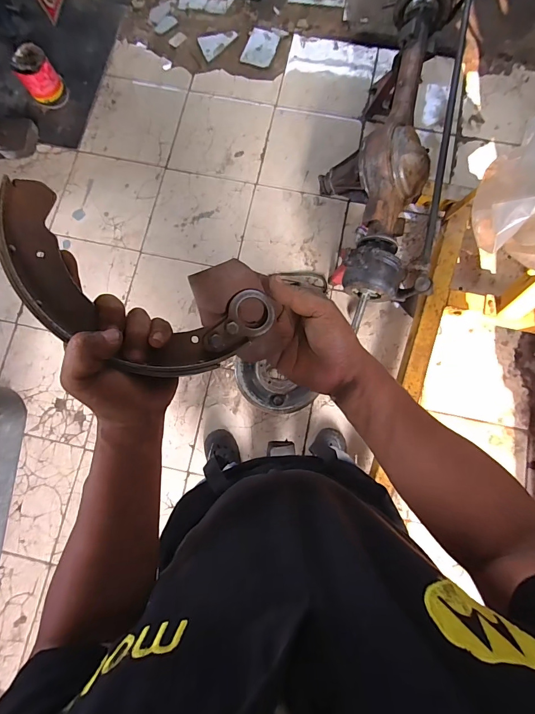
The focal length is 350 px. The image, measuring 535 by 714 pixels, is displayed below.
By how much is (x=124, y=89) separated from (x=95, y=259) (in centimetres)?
80.3

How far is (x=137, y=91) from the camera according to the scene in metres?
1.544

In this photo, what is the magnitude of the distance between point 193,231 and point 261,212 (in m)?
0.297

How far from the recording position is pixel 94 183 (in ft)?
4.911

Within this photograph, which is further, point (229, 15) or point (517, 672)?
point (229, 15)

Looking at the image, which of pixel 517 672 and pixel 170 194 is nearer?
pixel 517 672

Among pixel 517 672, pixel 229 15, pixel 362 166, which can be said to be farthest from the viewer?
pixel 229 15

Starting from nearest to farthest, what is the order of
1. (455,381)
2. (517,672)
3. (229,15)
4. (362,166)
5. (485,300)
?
(517,672) < (362,166) < (485,300) < (455,381) < (229,15)

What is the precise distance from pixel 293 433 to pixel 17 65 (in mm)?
1873

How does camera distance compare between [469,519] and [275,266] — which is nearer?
[469,519]

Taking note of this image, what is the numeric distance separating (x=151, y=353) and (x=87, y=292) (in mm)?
1336

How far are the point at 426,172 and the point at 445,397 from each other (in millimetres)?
827

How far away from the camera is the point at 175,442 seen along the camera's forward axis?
134.1 cm

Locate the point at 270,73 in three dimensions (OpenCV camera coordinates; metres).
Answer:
(0.011, -1.274, 1.549)

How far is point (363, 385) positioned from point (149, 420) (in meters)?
0.193

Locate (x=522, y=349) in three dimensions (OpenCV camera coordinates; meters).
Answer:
(0.999, -0.032, 1.383)

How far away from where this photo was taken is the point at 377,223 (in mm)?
1087

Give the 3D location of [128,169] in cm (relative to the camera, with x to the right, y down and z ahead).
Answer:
(-60.5, -82.0, 150.6)

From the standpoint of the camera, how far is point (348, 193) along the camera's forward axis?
1314 millimetres

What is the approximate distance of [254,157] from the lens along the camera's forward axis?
1.514 m

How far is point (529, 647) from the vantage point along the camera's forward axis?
0.178 metres

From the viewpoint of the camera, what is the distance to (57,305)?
0.269 metres

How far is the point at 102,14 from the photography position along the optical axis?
157.5 cm
